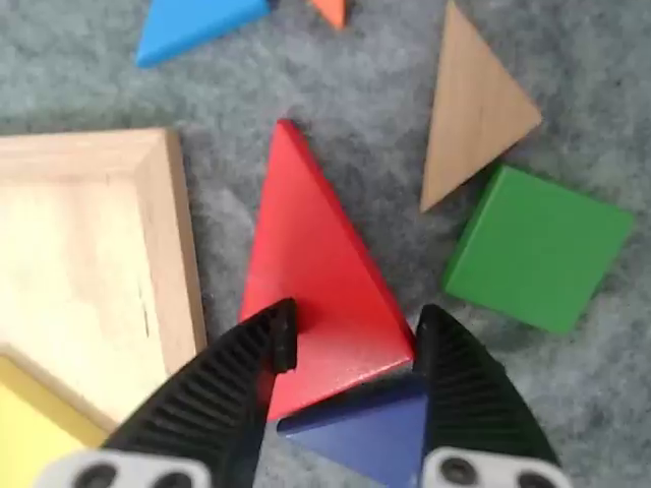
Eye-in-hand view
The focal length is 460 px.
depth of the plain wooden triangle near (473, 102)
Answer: Looks like 4.4 inches.
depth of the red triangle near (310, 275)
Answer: Looks like 5.0 inches.
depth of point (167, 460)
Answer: Looks like 2.9 inches.
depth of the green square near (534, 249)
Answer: Looks like 4.6 inches.
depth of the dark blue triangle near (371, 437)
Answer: Looks like 5.3 inches.
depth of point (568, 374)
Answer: Looks like 5.4 inches.
